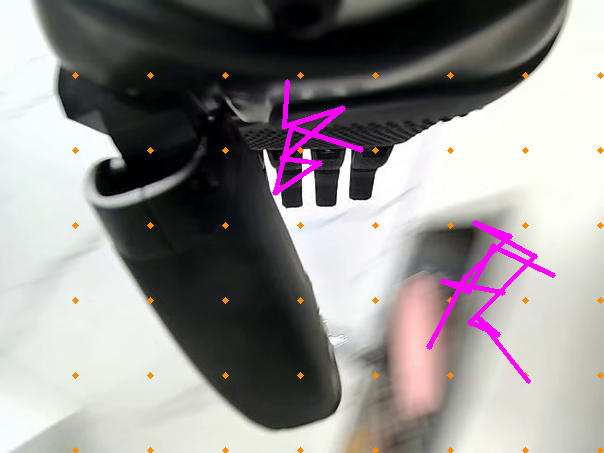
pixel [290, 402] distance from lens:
3.1 inches.
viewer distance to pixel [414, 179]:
24.5 inches.
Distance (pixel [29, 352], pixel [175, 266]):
53.3 inches.
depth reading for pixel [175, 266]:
2.1 inches.
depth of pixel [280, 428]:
3.4 inches.
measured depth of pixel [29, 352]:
37.5 inches.
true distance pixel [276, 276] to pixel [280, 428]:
2.2 inches.
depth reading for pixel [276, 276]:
2.4 inches.
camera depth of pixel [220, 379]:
2.8 inches.
